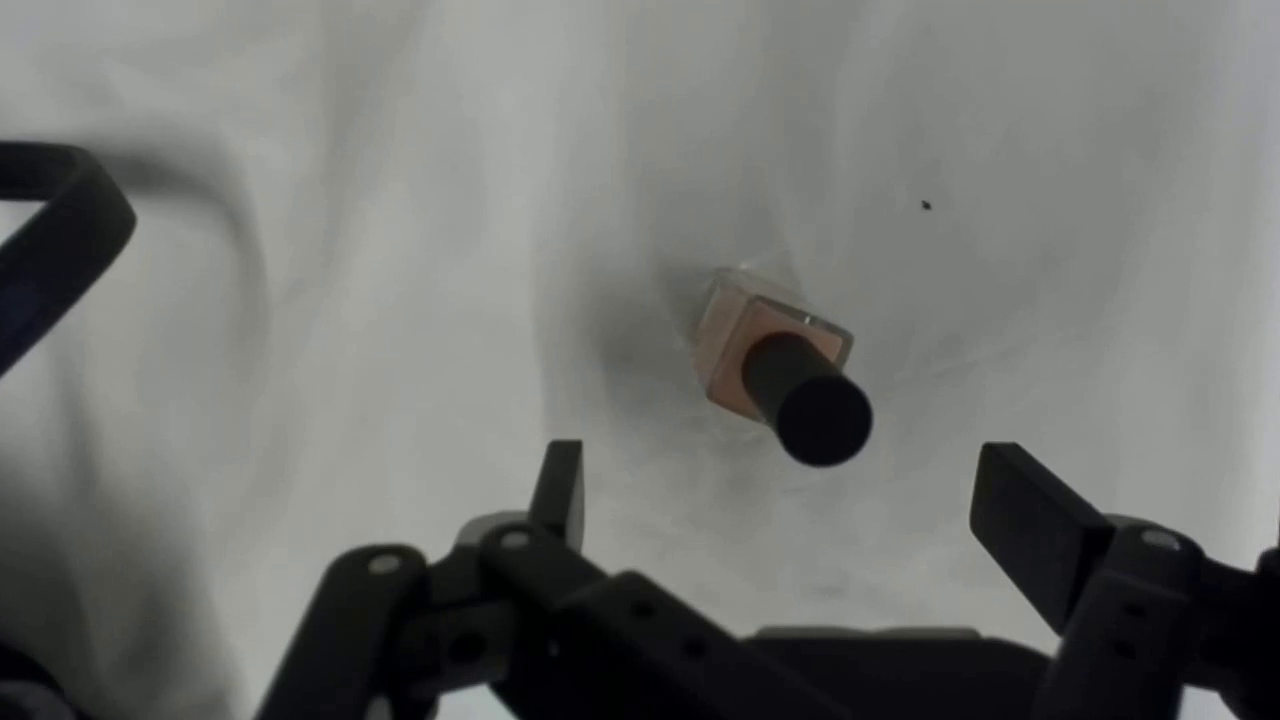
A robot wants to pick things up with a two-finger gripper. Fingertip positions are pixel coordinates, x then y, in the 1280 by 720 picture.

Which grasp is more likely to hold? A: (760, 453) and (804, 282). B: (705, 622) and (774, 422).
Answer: A

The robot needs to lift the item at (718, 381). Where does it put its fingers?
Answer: [[713, 430], [866, 319]]

